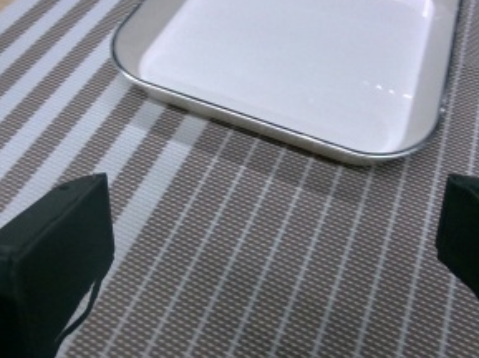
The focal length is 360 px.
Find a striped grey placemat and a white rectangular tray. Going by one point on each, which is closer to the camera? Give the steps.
Striped grey placemat: at (275, 266), depth ≈ 13.4 cm
White rectangular tray: at (299, 50), depth ≈ 18.9 cm
Depths: 13.4 < 18.9
Closer to the camera: striped grey placemat
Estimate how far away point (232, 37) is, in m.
0.194
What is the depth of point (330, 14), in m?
0.204
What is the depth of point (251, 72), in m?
0.181
